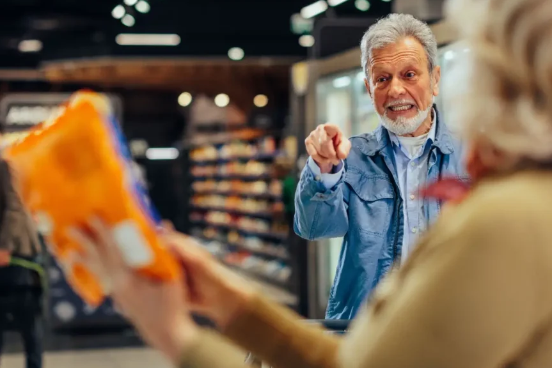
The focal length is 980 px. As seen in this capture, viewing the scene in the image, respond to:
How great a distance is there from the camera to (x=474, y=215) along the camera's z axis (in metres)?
1.00

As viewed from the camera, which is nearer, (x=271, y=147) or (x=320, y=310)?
(x=320, y=310)

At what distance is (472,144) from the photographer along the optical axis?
113 cm

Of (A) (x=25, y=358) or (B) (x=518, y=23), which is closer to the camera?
(B) (x=518, y=23)

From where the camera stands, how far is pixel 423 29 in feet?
8.98

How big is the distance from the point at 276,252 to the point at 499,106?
12915mm

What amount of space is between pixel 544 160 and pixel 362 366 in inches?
12.0

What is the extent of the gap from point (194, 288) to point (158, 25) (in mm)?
18556

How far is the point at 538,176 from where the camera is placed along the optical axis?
1066mm

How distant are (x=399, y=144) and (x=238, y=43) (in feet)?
59.7

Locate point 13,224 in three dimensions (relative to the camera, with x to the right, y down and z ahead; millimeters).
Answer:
(-1768, 274, 6585)

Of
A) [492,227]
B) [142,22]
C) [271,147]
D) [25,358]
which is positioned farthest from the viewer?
[142,22]

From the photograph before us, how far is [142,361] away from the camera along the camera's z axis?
7851mm

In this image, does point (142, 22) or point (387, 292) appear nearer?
point (387, 292)

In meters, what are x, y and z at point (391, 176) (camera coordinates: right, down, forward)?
(0.31, -0.02, 2.63)

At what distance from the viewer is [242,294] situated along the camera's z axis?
1.18 metres

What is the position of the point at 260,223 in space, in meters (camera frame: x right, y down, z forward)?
(-0.24, 0.61, 14.99)

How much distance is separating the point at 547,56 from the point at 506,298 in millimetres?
260

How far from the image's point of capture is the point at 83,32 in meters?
21.3

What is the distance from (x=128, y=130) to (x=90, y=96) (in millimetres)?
24665

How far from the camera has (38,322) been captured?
683cm

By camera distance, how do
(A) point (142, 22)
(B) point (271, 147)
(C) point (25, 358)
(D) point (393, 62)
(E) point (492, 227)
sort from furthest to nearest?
1. (A) point (142, 22)
2. (B) point (271, 147)
3. (C) point (25, 358)
4. (D) point (393, 62)
5. (E) point (492, 227)

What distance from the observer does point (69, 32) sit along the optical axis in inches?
836
